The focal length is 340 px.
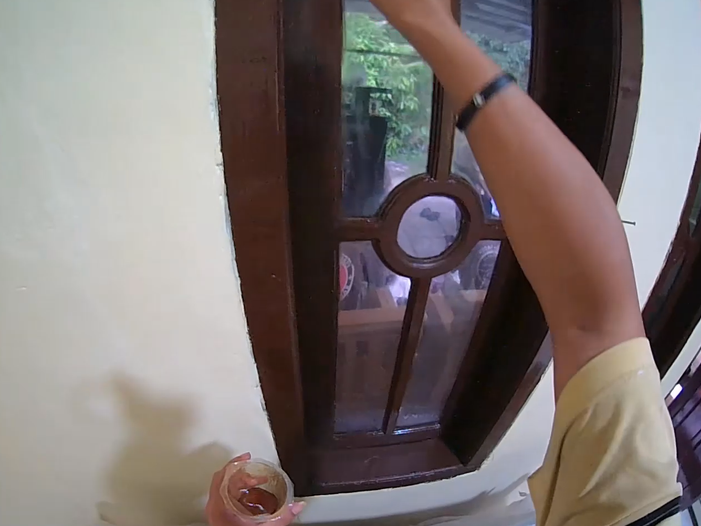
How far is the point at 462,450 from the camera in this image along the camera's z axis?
2.243ft

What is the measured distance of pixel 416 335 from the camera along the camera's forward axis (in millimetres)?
578

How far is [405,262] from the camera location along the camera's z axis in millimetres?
490

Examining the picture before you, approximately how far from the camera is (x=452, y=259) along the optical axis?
19.58 inches

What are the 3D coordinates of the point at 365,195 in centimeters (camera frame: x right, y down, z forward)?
(2.0, -8.9, 44.0)

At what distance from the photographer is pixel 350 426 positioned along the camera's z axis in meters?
1.336

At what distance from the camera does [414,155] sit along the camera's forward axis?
0.425 metres

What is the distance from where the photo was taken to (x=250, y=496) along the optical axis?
0.339m

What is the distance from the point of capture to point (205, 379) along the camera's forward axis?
0.410 meters

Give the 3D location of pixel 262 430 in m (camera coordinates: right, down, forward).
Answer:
(-0.141, 0.271, 0.492)

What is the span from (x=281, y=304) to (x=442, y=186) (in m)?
0.258

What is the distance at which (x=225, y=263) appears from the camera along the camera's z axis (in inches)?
13.10

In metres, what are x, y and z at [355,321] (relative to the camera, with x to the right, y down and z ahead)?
(0.018, 0.214, 1.230)
